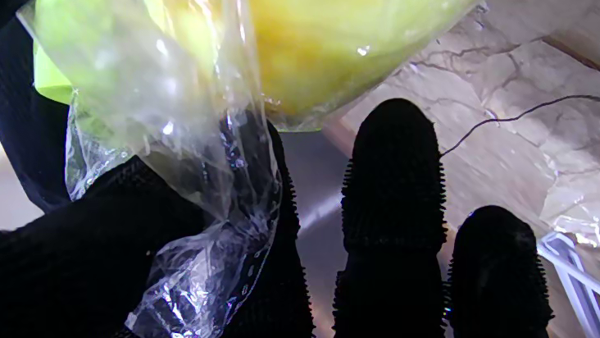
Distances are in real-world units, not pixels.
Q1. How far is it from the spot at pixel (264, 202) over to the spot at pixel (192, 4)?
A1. Roughly 4.1 centimeters

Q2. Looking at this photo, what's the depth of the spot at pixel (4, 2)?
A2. Roughly 19.7 centimeters

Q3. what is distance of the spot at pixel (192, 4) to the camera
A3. Roughly 8.7 centimeters

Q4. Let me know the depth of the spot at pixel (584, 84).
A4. Roughly 16.4 centimeters

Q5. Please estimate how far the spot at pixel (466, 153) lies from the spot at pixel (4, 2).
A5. Roughly 27.1 centimeters

